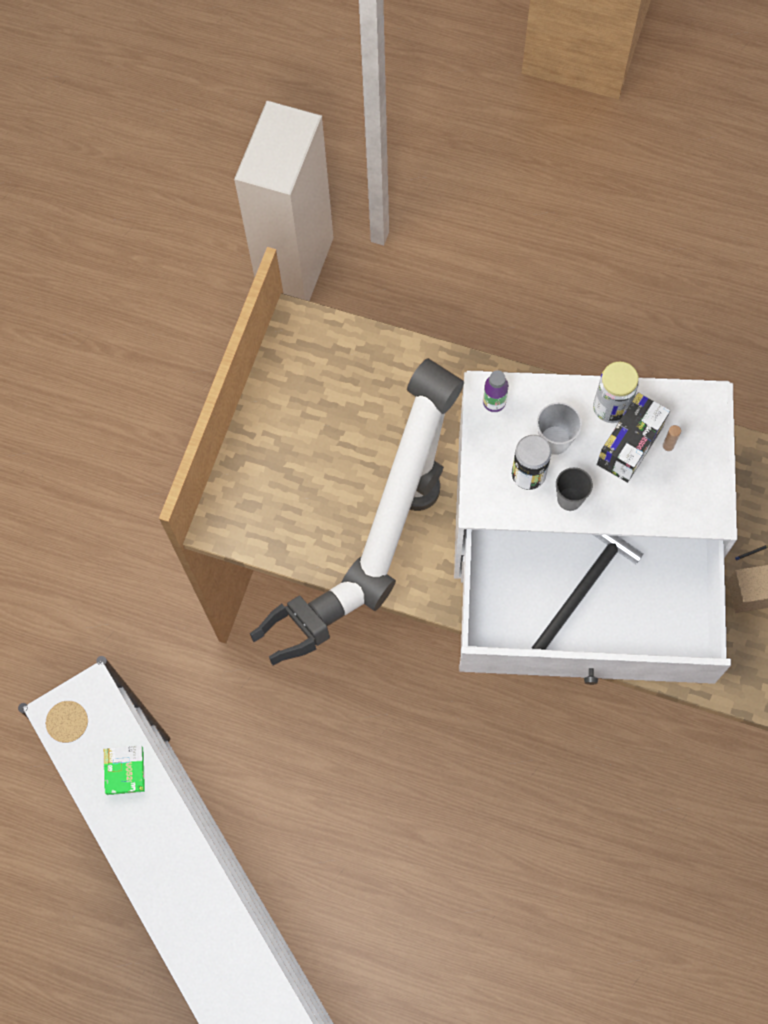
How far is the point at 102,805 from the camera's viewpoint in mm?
2898

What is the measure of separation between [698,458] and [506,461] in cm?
36.2

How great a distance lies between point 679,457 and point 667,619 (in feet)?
1.037

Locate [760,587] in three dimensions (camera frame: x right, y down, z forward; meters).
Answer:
(0.755, 0.151, 2.978)

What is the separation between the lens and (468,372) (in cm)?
287.1

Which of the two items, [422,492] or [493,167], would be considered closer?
[422,492]

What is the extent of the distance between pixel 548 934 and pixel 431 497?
4.000 ft

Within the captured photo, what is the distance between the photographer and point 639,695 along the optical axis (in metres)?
3.814

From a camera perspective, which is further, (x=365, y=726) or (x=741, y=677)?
(x=365, y=726)

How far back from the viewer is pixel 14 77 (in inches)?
175.78

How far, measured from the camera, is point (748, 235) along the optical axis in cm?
424.8

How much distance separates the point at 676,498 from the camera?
2779 millimetres

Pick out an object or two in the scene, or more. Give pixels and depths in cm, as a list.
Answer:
- cup (559, 425): 282.0 cm
- hammer (586, 585): 286.4 cm

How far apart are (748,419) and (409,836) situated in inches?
57.39

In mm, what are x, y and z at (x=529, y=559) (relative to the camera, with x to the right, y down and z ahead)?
(285, 93, 2910)

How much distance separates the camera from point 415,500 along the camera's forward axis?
10.176 ft

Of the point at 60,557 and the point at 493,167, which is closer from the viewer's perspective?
the point at 60,557

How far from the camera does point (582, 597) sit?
2.862 m
